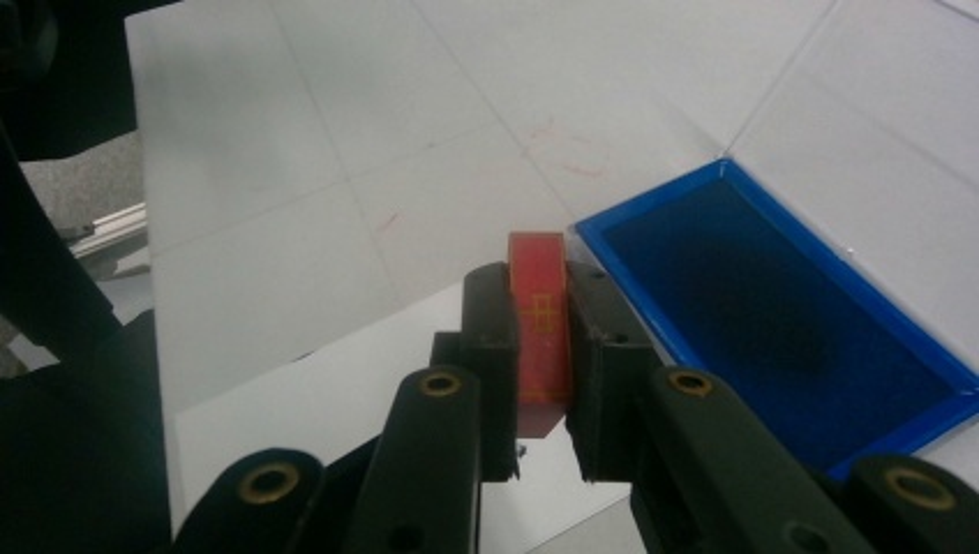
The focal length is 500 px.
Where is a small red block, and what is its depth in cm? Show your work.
Location: (539, 317)
Edges: (535, 233), (547, 433)
Span in the image = √((547 - 535)² + (433 - 233)²) = 200 px
Real span ≈ 4.0 cm
Distance = focal length × real span / span in the image = 500 × 4.0 / 200 = 10.0 cm
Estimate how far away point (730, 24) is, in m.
0.313
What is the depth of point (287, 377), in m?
0.209
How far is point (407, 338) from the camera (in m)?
0.213
